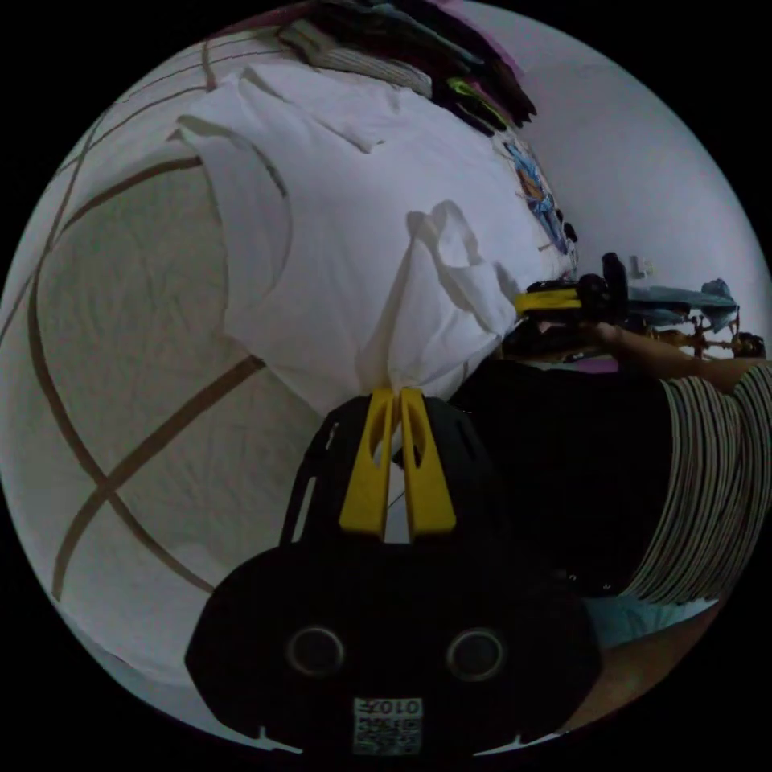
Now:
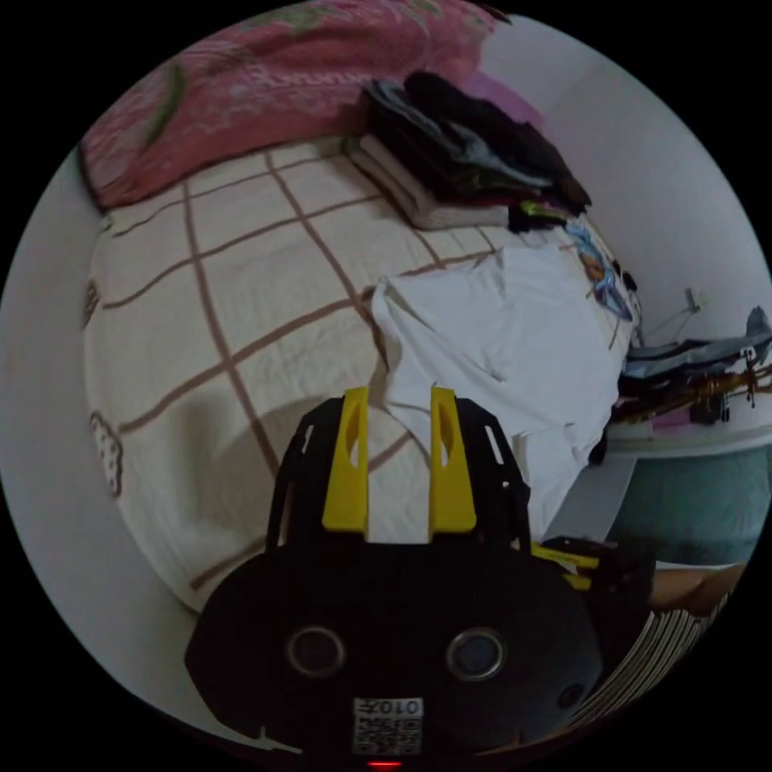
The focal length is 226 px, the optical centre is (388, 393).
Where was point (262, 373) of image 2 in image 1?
out of view
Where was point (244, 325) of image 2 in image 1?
out of view
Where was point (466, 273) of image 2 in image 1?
[352, 86]
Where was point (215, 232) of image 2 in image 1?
out of view
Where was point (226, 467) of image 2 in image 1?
out of view
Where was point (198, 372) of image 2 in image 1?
out of view
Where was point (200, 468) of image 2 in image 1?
out of view
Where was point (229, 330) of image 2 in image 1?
out of view
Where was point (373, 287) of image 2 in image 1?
out of view
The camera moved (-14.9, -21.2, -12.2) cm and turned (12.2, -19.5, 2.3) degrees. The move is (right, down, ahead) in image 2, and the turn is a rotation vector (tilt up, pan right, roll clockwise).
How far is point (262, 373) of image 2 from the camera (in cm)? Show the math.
Same point in image 1: out of view, so can't triangulate
Depth ≈ 24.4 cm
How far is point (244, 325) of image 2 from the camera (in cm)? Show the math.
Same point in image 1: out of view, so can't triangulate
Depth ≈ 24.5 cm
